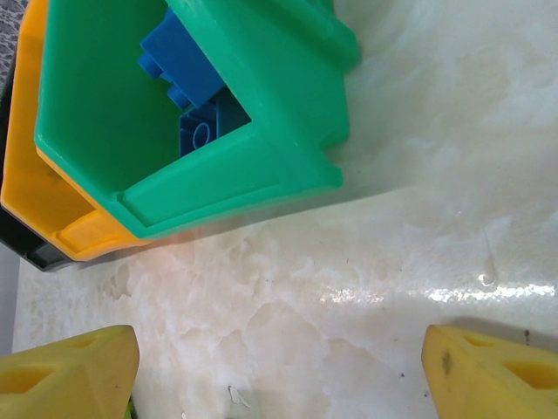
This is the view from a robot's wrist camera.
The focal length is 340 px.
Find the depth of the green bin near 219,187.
The depth is 122 mm.
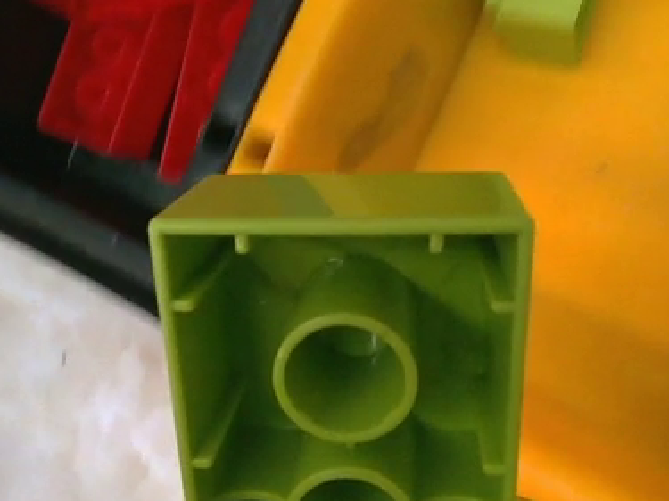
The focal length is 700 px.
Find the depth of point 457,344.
The depth is 75 mm.
